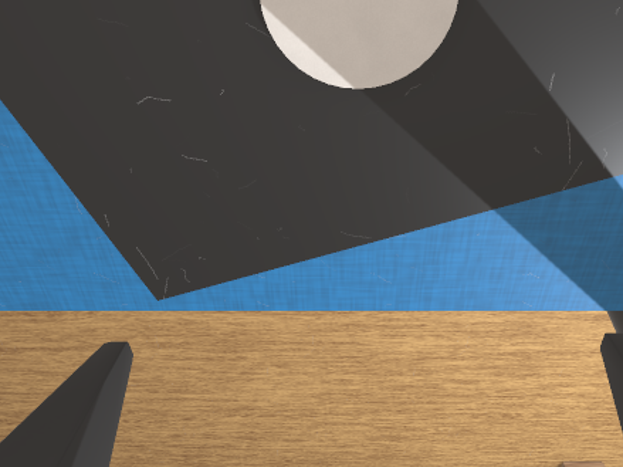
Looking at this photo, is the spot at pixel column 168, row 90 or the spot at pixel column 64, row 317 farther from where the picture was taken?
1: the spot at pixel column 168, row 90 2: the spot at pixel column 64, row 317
2
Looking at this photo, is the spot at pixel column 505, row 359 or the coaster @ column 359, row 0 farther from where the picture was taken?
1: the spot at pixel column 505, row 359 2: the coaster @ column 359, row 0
1
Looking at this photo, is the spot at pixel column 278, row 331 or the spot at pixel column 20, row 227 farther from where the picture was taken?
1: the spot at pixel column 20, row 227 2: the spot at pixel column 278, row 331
2
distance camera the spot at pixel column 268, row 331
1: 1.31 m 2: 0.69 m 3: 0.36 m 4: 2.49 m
1
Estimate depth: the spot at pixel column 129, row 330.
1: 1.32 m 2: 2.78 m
1
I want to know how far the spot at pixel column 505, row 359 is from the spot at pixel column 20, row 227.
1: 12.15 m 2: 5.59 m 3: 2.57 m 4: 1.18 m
4
